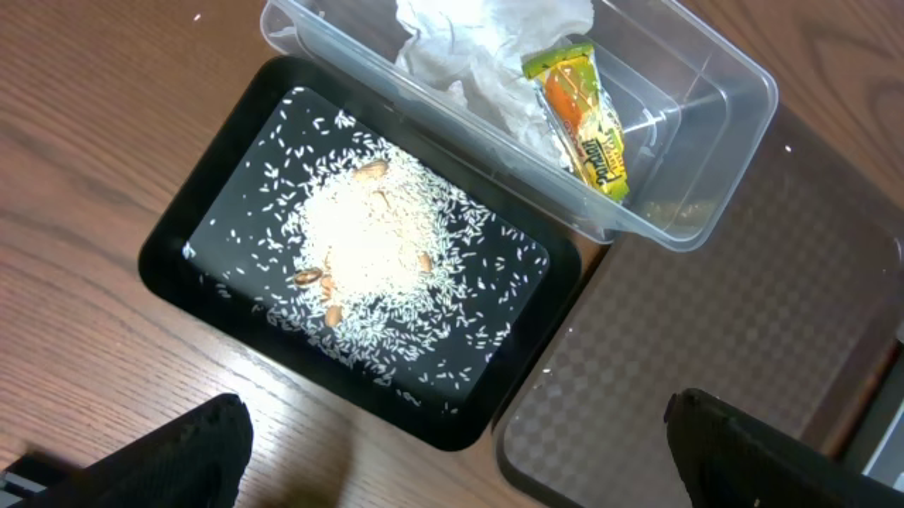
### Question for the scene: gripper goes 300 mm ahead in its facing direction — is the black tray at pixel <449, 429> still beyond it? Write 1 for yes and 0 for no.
0

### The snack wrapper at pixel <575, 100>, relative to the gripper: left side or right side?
right

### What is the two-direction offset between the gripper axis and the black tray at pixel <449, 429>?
left 0.4 cm, then down 21.9 cm

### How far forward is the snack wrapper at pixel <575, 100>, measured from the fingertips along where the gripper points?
28.6 cm

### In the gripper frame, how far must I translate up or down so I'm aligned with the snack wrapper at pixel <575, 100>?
up 2.5 cm

